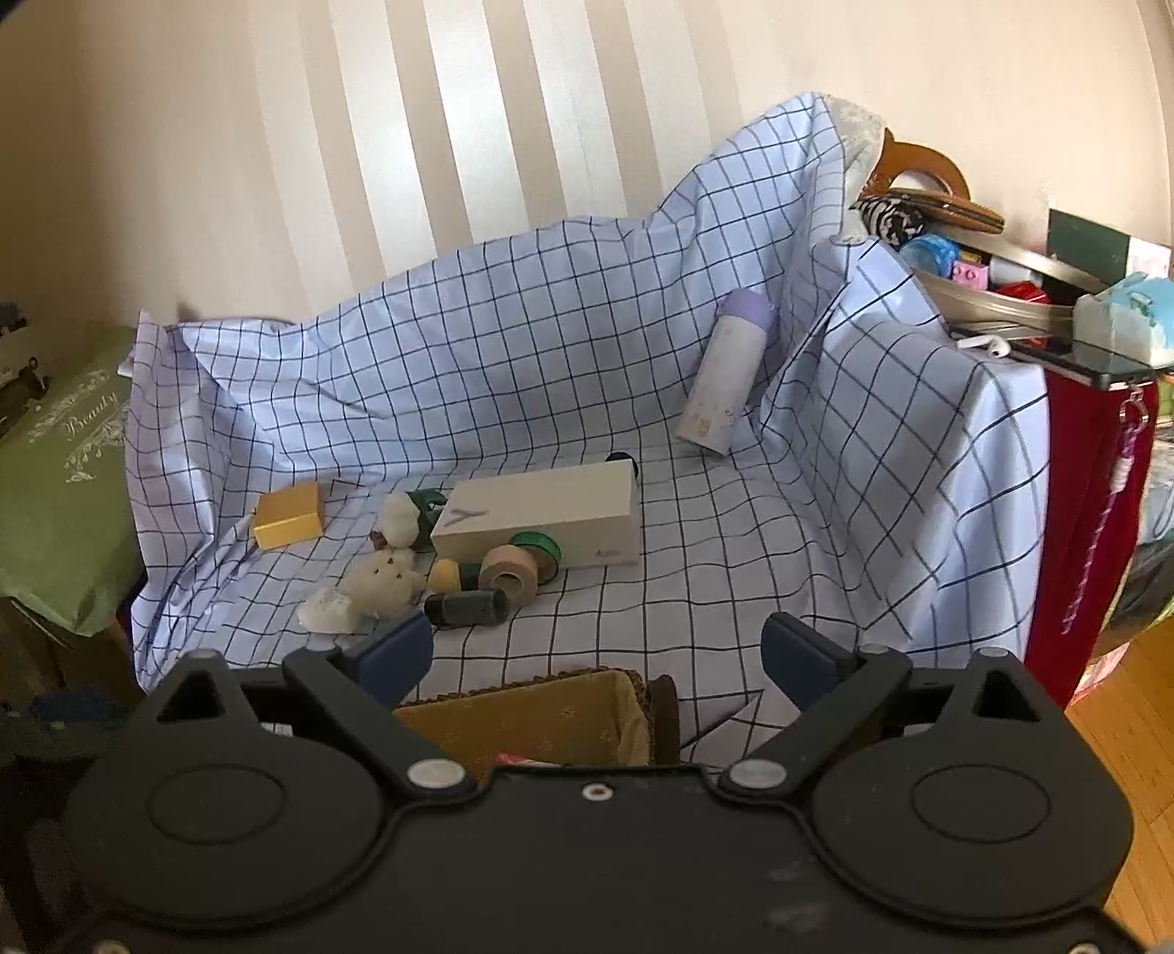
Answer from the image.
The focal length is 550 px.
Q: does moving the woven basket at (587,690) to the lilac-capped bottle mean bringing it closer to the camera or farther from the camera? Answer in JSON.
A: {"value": "farther"}
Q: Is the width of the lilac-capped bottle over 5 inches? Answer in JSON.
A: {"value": false}
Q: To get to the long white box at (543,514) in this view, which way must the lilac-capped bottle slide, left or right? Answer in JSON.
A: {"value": "left"}
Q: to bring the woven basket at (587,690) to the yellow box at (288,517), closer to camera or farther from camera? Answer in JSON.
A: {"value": "farther"}
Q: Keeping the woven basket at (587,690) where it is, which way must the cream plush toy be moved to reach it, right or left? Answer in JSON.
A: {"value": "right"}
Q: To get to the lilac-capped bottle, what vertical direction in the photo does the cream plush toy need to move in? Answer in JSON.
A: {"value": "up"}
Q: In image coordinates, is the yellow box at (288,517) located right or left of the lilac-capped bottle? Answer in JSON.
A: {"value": "left"}
